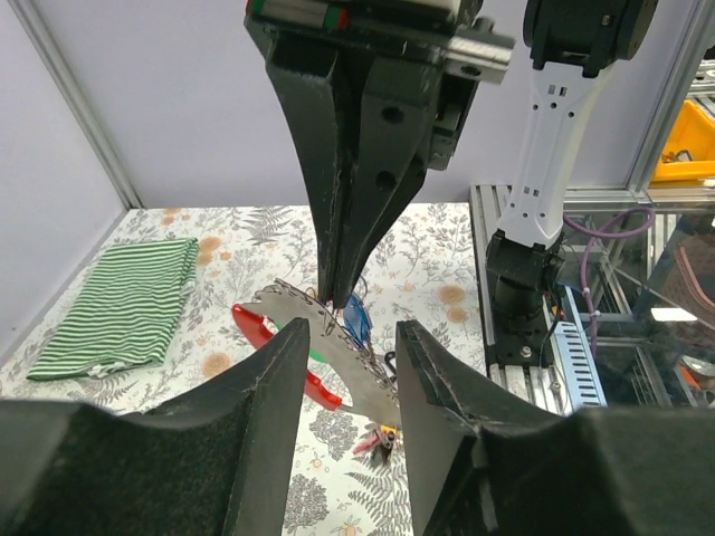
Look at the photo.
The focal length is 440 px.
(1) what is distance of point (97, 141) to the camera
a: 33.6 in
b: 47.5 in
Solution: a
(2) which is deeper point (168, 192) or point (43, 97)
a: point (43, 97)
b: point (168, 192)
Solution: b
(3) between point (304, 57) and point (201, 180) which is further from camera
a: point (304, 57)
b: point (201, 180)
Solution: b
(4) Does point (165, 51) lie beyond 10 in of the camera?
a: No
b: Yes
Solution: b
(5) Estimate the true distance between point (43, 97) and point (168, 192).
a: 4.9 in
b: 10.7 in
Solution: b
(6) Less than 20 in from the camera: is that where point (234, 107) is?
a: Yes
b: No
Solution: b
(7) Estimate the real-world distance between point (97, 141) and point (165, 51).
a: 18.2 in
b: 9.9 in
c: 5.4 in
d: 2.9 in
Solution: b
